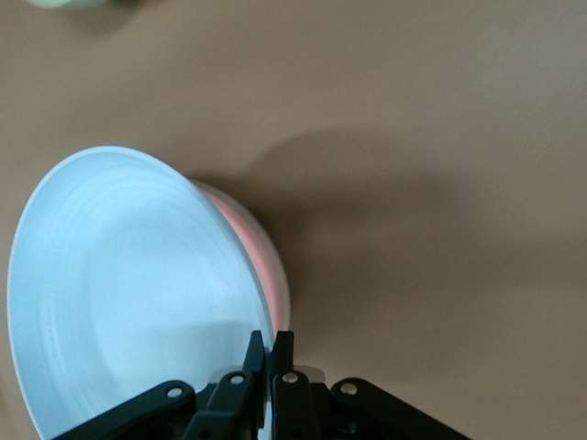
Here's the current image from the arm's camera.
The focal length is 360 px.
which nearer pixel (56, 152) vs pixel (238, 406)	Pixel (238, 406).
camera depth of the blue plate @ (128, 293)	0.22 metres.
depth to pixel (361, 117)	0.25 metres.
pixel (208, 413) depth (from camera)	0.09 metres.
